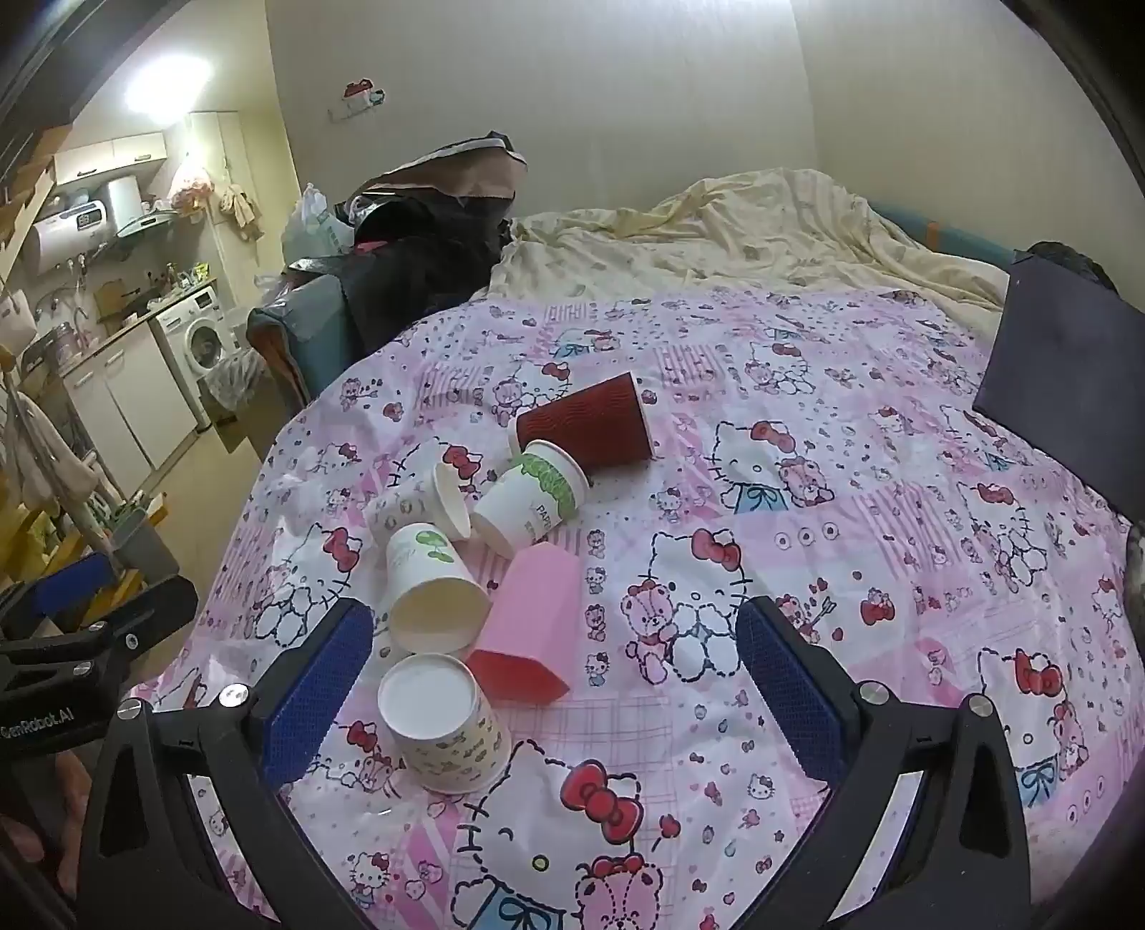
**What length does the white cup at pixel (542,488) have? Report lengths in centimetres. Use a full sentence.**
End to end, the white cup at pixel (542,488) spans about 9.6 centimetres.

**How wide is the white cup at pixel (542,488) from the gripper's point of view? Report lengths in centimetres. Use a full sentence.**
To fit around the white cup at pixel (542,488), the fingers should spread 5.8 centimetres.

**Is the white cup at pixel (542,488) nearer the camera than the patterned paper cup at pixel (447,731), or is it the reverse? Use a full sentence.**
Measured from the camera, the closer of the white cup at pixel (542,488) and the patterned paper cup at pixel (447,731) is the patterned paper cup.

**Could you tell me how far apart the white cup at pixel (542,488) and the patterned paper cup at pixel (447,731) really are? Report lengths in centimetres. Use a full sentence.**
The white cup at pixel (542,488) and the patterned paper cup at pixel (447,731) are 20.0 centimetres apart.

